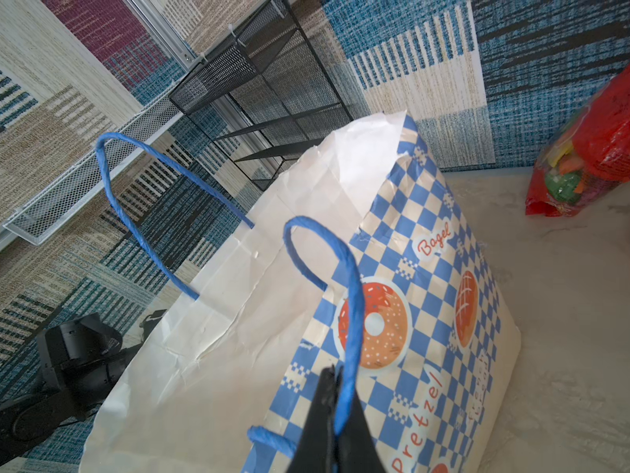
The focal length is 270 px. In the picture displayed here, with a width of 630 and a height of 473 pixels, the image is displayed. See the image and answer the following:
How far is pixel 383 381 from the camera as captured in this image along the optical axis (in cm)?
14.6

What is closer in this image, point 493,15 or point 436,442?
point 436,442

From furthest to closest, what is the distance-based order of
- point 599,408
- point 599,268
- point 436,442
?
point 599,268, point 599,408, point 436,442

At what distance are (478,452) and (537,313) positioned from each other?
6.45 inches

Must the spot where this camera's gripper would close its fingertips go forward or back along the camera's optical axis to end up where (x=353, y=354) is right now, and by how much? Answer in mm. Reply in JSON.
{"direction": "back", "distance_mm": 17}

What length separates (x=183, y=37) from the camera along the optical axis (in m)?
0.66

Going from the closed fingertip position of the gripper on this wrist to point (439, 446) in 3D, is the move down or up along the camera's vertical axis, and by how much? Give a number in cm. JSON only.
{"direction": "down", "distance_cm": 8.3}

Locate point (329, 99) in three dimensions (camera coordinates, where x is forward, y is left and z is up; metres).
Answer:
(0.574, -0.033, 0.277)

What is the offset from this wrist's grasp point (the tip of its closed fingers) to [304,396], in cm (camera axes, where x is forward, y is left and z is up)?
(3.0, 1.0, -2.0)

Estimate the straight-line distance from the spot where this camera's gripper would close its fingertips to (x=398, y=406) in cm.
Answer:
7.9

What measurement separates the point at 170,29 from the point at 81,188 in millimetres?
402

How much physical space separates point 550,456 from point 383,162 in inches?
11.79

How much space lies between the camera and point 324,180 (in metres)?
0.25

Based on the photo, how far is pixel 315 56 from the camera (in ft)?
1.52

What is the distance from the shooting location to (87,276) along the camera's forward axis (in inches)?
24.75

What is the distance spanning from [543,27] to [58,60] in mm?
845

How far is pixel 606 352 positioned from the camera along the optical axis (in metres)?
0.25

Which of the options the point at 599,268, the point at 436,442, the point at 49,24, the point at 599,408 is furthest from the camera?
the point at 49,24

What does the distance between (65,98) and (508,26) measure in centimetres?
80.3

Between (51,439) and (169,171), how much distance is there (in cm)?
60.0

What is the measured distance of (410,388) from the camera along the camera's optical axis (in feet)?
0.50

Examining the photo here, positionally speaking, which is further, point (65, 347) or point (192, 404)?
point (65, 347)

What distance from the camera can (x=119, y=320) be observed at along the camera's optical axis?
26.57 inches

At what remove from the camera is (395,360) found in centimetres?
15.0

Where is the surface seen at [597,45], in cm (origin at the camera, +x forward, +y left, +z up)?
(29.8, -34.8, 21.9)

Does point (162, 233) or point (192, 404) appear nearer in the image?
point (192, 404)

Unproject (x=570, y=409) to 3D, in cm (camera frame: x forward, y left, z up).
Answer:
(24.2, -25.0, -15.8)
